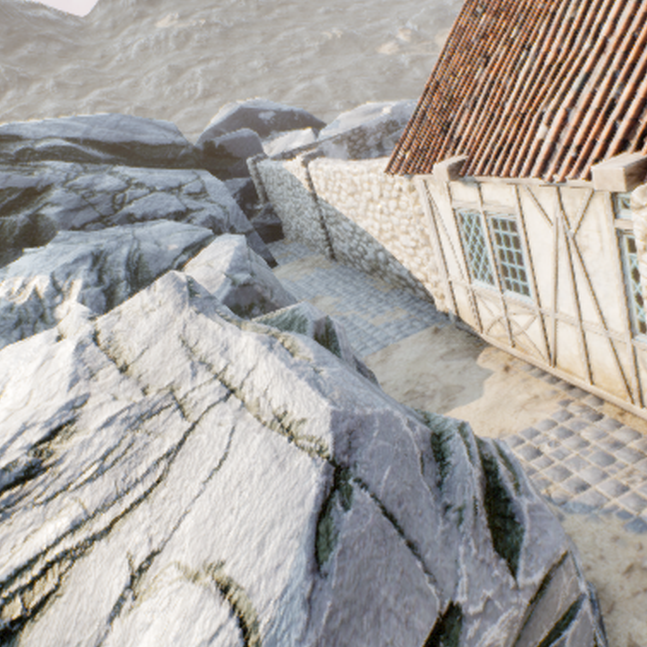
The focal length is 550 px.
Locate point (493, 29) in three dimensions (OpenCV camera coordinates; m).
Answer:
(2.69, -4.69, 8.63)

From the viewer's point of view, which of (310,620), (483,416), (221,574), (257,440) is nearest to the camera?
(310,620)

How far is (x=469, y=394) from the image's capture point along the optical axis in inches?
327

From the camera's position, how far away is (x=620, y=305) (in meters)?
6.37

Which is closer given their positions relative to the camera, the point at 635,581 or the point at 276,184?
the point at 635,581

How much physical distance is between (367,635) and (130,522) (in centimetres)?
153

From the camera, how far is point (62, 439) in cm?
382

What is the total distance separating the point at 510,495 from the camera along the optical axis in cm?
342

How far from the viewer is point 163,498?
10.8 ft

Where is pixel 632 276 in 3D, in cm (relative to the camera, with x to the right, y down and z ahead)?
(327, -53, 607)

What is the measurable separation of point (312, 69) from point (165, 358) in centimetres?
7013

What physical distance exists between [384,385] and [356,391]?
5721 mm

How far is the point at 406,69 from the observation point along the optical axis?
206 feet

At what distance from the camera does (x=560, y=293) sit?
7257 millimetres

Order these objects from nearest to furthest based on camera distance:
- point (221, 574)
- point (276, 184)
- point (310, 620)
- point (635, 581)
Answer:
point (310, 620) < point (221, 574) < point (635, 581) < point (276, 184)

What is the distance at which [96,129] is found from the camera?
2028 centimetres

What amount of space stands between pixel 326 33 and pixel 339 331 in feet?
270

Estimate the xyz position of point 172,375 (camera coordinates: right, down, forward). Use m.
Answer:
(-1.15, 0.38, 4.10)

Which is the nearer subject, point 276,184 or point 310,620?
point 310,620

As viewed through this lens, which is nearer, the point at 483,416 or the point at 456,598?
the point at 456,598

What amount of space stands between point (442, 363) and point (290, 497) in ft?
22.1

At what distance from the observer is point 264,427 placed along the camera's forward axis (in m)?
3.40

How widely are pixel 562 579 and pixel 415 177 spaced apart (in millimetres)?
7251
